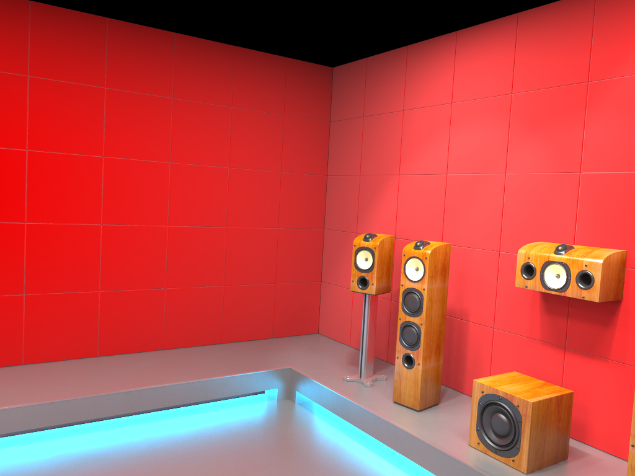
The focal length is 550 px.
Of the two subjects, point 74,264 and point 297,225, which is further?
point 297,225

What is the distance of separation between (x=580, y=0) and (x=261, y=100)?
2.54 metres

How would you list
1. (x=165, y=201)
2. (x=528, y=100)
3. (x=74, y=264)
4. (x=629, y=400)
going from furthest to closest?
(x=165, y=201)
(x=74, y=264)
(x=528, y=100)
(x=629, y=400)

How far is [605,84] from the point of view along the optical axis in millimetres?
2966

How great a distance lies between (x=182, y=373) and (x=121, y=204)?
52.9 inches

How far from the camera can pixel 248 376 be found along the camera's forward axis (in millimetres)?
3955

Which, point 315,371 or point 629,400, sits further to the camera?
point 315,371

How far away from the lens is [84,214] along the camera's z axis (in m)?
4.00

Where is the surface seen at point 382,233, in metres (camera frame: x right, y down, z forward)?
(0.53, -0.04, 4.48)

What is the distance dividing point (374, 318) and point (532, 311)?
1.09 m

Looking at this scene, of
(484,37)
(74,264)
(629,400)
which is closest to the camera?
(629,400)

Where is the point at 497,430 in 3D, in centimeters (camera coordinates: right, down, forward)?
(91, 98, 279)

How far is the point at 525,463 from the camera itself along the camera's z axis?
2.65m

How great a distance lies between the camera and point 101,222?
13.4ft

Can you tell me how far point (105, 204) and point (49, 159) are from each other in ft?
1.58

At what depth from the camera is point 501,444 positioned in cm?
277

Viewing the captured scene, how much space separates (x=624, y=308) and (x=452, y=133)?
1622 mm

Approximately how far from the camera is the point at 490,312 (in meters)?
3.59

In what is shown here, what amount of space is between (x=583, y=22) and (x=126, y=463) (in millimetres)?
3540

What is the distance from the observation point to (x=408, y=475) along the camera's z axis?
10.2 feet

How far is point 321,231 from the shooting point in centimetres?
517

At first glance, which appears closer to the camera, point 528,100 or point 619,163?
point 619,163

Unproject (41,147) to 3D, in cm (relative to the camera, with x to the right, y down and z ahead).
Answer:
(-191, -63, 381)
